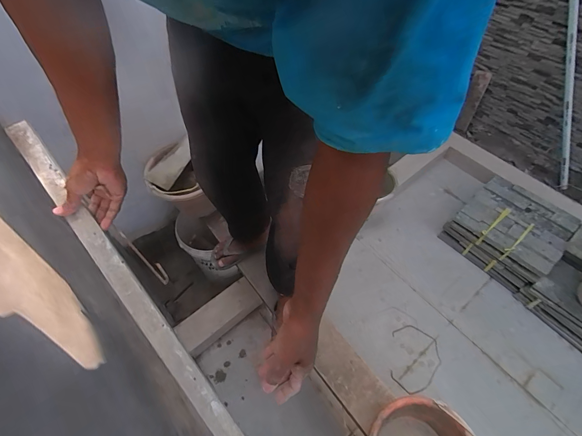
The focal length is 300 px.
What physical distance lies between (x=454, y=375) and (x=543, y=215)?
0.789m

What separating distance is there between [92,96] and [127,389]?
0.452 m

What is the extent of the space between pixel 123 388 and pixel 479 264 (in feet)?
4.577

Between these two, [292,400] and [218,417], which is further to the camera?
[292,400]

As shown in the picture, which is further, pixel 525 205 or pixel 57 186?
pixel 525 205

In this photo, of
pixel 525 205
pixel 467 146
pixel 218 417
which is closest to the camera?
pixel 218 417

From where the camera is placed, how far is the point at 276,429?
1064mm

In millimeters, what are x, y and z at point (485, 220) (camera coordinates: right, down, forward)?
(815, 9, 1266)

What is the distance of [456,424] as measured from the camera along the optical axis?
642 millimetres

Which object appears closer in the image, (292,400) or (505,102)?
(292,400)

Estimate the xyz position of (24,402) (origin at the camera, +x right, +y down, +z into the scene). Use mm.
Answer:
(-250, 174, 283)

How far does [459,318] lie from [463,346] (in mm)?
109

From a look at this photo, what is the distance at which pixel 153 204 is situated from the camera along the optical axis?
1.121 meters

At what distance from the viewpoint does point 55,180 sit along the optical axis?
0.487 metres

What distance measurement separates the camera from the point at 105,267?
1.545 feet

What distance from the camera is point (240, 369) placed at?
3.827 feet

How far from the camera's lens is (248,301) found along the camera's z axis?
127.5 centimetres

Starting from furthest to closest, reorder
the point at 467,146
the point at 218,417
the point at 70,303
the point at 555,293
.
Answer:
the point at 467,146, the point at 555,293, the point at 70,303, the point at 218,417

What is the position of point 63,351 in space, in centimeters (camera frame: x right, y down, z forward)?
(-29.8, 17.5, 39.7)

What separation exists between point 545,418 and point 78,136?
5.199ft

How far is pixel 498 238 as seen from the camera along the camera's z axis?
4.005 ft

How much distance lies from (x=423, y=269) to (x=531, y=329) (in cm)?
44.7

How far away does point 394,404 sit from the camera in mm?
659
